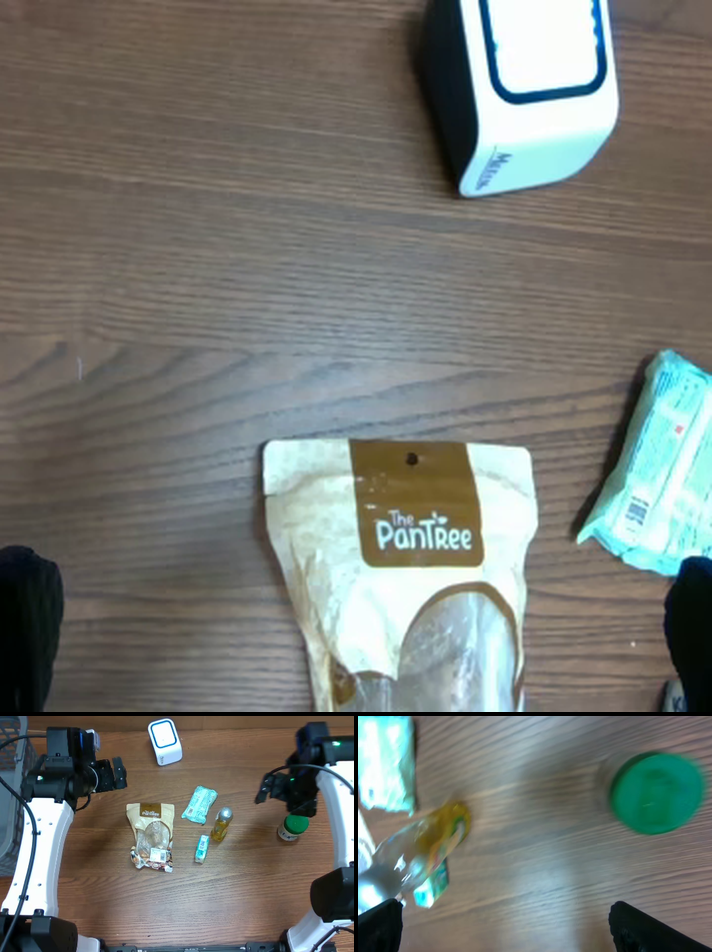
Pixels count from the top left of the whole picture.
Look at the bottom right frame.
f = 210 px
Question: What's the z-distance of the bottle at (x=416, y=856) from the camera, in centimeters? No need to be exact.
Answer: 17 centimeters

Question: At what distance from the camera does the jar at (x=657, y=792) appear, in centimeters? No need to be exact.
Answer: 16 centimeters

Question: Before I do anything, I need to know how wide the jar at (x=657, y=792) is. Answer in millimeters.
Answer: 65 millimeters

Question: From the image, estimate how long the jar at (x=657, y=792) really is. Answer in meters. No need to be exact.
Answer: 0.11 meters

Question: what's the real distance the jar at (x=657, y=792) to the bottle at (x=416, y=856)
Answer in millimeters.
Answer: 196 millimeters

